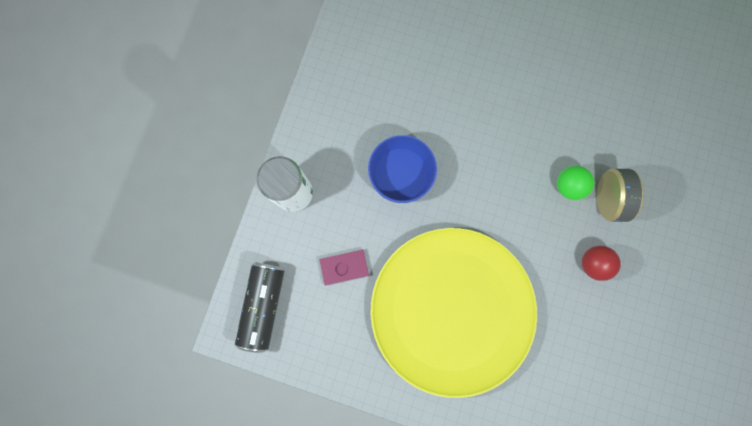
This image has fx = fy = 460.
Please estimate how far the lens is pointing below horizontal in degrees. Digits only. 82
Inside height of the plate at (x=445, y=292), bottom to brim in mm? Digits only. 19
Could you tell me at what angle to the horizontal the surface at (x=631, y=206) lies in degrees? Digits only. 34
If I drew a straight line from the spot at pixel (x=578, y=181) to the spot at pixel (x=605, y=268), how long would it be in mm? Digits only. 140
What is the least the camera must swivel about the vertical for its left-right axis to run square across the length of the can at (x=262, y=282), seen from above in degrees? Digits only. 10
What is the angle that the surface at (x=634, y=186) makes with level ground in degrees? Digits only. 8
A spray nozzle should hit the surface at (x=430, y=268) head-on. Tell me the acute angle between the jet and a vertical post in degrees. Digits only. 0
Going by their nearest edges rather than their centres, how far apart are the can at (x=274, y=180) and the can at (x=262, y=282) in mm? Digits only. 92
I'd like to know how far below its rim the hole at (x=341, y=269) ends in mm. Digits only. 5
